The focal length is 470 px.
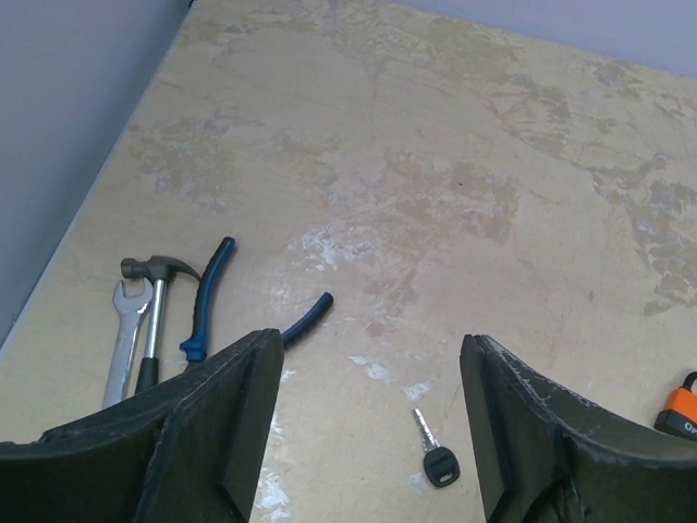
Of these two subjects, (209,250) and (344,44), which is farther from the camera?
(344,44)

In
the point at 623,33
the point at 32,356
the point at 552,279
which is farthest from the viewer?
the point at 623,33

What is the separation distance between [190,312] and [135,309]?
1.65 inches

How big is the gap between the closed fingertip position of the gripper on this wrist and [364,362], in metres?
0.26

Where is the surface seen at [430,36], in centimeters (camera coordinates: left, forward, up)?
(-10.0, 55.8, 27.1)

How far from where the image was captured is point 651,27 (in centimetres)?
51.8

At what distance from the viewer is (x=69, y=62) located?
433 millimetres

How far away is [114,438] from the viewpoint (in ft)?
0.23

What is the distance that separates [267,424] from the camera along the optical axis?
136 millimetres

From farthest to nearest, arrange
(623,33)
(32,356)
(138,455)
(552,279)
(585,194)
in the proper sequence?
(623,33)
(585,194)
(552,279)
(32,356)
(138,455)

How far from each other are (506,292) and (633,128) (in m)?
0.27

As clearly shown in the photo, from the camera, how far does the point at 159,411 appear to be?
3.35 inches

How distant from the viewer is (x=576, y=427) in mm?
71

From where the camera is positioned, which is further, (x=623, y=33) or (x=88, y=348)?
(x=623, y=33)

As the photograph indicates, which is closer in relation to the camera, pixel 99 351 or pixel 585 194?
pixel 99 351

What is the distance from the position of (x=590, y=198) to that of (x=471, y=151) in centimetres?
13.6

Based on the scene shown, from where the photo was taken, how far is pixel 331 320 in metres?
0.41

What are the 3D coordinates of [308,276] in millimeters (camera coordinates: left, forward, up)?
(34, 428, -13)

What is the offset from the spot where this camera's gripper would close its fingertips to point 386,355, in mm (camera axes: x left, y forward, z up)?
(-25, 253, -55)

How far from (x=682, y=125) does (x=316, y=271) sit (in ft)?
1.53

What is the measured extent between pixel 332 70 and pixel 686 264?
0.43 m

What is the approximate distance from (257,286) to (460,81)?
12.90 inches

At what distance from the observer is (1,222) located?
400 mm

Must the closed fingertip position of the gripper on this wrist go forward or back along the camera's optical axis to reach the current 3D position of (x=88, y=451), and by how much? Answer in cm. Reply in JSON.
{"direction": "back", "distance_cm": 8.8}

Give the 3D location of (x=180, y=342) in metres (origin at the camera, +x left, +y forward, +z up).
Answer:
(0.136, 0.398, -0.066)

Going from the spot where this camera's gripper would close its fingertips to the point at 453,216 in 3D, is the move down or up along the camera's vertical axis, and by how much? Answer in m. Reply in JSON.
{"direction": "up", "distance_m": 0.070}

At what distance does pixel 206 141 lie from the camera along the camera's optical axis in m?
0.48
